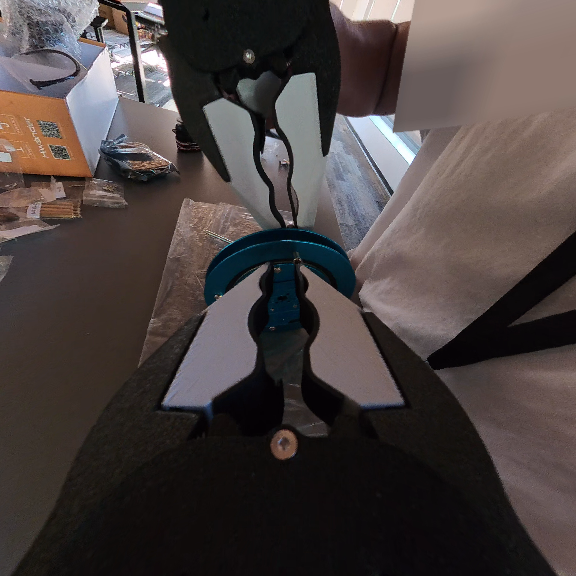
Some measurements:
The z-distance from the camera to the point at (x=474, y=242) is 7.3 inches.
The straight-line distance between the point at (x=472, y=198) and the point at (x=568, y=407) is 5.6 inches.
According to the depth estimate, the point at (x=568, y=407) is 4.8 inches from the camera.
